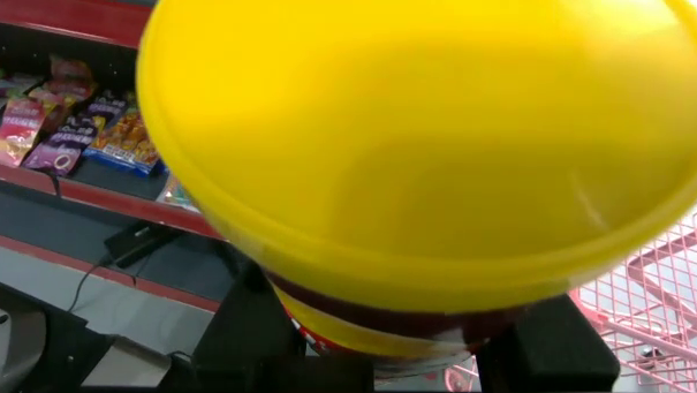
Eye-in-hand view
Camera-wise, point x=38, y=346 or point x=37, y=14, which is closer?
point x=38, y=346

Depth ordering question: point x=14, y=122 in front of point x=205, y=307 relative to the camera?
yes

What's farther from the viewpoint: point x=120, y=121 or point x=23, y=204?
point x=23, y=204

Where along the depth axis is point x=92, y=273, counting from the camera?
1127 mm

